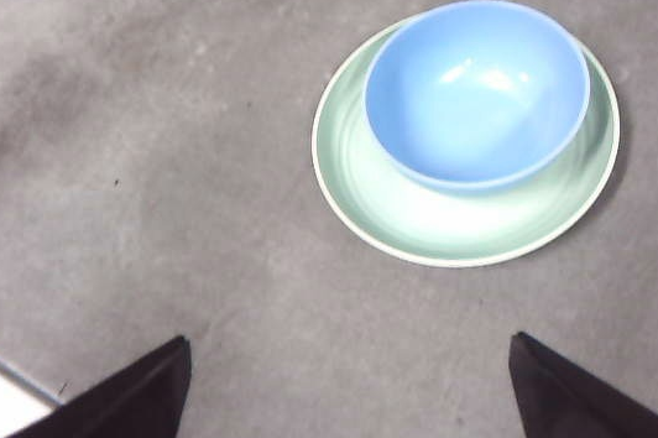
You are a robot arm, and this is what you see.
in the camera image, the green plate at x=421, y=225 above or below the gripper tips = above
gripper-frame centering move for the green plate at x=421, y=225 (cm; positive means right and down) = [+4.7, +6.7]
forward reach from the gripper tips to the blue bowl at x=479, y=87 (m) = 0.308
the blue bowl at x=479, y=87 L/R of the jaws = right
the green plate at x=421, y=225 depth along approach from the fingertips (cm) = 24.0
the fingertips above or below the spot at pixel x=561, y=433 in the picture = above
